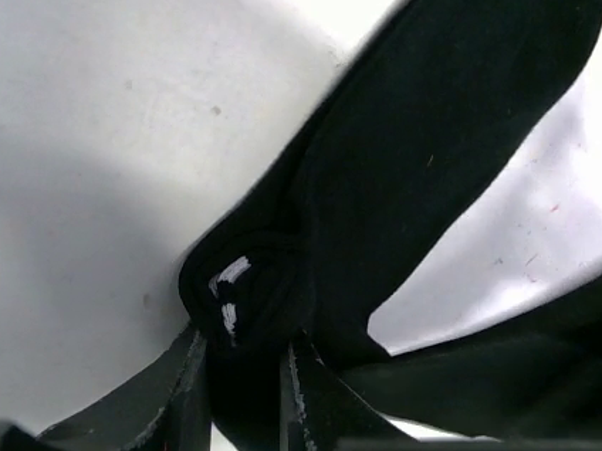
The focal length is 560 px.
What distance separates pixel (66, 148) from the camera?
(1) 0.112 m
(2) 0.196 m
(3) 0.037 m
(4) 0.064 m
1
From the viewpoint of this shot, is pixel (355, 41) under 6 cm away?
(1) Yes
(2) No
2
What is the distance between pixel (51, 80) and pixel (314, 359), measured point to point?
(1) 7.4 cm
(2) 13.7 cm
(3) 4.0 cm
1
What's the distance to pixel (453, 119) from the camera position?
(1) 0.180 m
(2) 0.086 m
1
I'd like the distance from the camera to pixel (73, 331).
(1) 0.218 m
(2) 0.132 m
2
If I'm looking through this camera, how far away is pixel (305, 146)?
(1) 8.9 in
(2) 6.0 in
2
